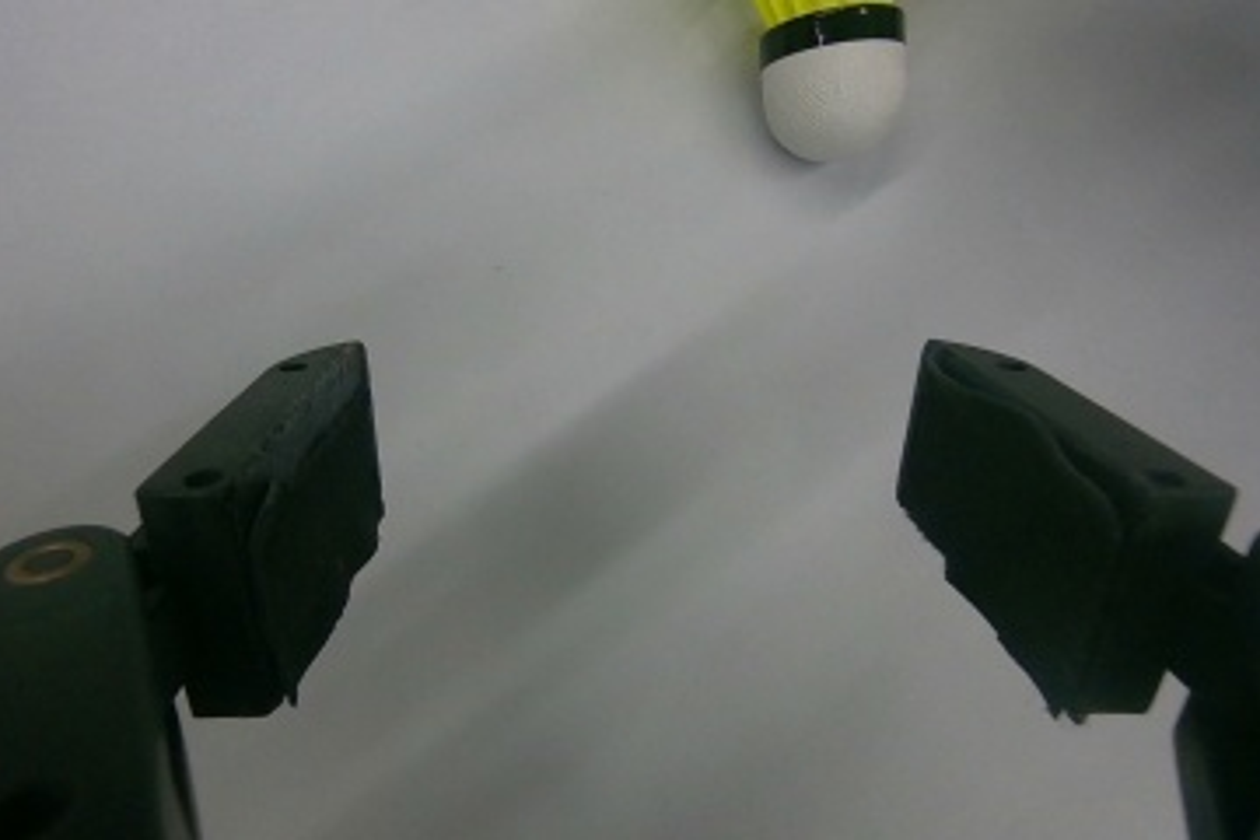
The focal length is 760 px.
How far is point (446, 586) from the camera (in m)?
0.14
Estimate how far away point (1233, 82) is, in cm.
17.0
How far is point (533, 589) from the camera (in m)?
0.14
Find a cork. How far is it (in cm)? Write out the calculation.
Position in the image: (827, 78)
Edge pixels: (761, 82), (904, 82)
Span in the image = 904 − 761 = 143 px
Real span ≈ 2.6 cm
Distance from the camera = focal length × real span / span in the image = 760 × 2.6 / 143 = 13.8 cm
